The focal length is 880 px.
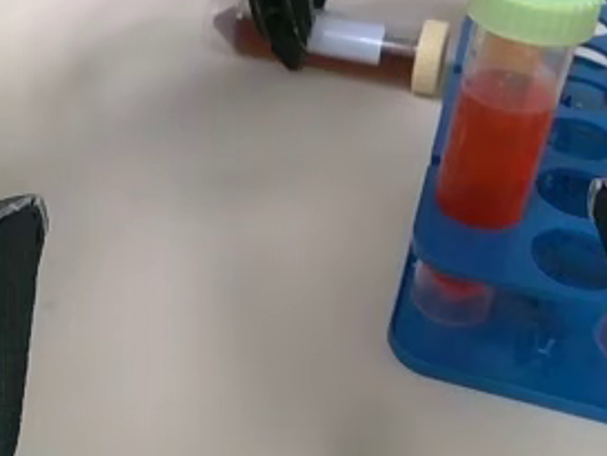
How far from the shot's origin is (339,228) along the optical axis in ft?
1.062

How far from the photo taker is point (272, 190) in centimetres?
33.8

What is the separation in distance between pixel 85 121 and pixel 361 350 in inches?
6.36

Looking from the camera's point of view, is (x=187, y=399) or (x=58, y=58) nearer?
(x=187, y=399)

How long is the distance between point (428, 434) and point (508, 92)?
98mm

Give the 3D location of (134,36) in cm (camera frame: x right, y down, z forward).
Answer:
(-8.2, -9.4, 42.5)

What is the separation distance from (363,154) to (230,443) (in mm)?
156

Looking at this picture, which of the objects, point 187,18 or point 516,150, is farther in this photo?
point 187,18

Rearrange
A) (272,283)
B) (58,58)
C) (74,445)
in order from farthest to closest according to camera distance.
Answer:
(58,58) → (272,283) → (74,445)

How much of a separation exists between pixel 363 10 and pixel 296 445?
28.8 centimetres

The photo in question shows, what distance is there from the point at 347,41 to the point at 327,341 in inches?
6.44

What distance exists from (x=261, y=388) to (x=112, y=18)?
24.8cm

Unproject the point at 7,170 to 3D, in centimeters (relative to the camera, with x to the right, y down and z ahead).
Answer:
(-11.4, -2.2, 33.3)

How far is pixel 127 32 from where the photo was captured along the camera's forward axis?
0.428 meters

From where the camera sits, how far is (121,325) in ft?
0.898

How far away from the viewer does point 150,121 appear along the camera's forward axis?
1.208 feet

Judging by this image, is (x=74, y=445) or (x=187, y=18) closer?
(x=74, y=445)

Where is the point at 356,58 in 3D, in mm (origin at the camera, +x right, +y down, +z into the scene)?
(24, -76, 395)

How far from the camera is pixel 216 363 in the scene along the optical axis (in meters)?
0.267

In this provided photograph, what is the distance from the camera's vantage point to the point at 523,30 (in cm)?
22.0

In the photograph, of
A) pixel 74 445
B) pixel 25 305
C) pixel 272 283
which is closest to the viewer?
pixel 25 305

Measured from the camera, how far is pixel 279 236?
0.316 metres

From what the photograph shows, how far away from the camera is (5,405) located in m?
0.085
